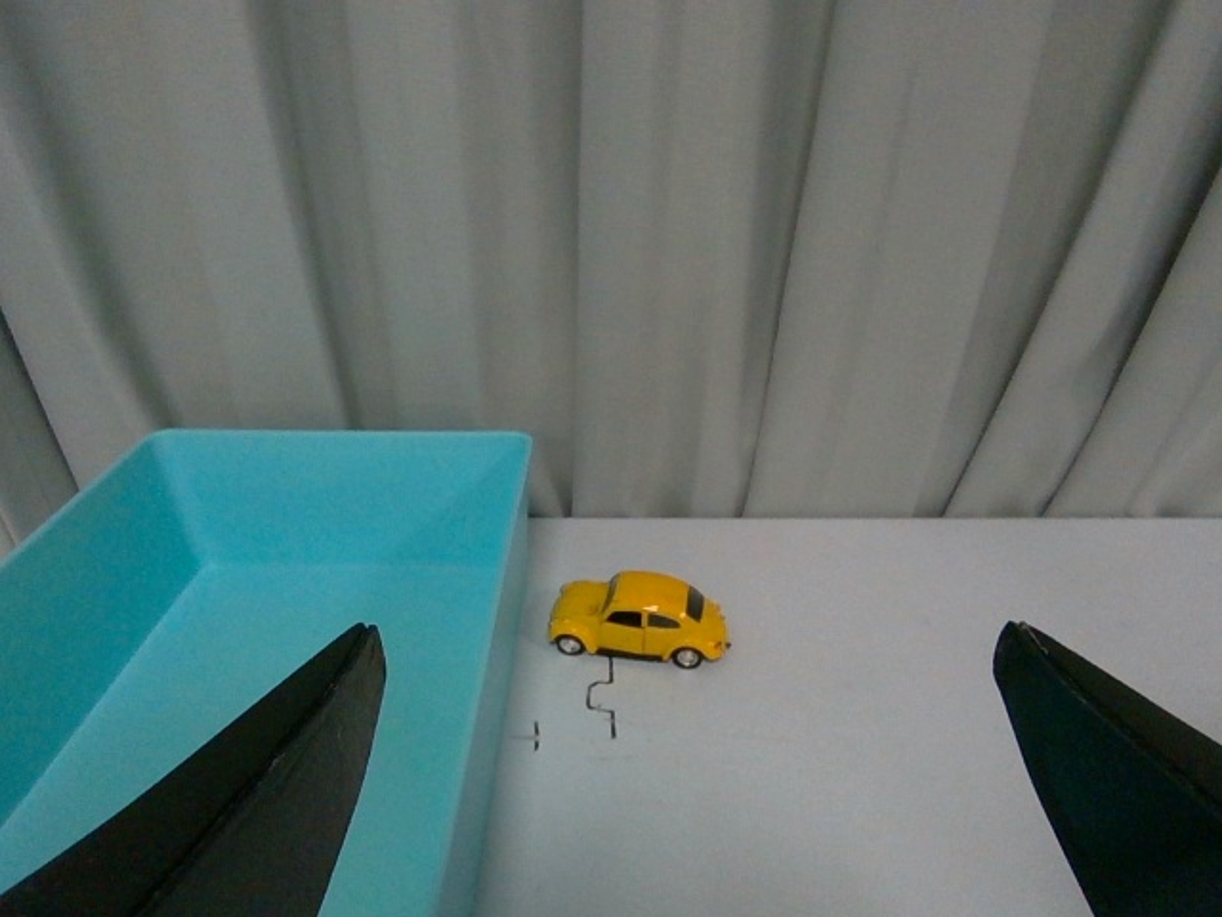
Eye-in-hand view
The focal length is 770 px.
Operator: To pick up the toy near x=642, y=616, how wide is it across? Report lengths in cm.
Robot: 4.9
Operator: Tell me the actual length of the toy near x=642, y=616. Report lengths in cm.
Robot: 10.1
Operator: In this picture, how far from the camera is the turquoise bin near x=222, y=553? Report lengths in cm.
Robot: 51.0
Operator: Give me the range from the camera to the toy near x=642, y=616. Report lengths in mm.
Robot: 432
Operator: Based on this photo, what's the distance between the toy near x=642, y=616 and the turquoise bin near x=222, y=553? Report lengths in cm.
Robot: 29.2
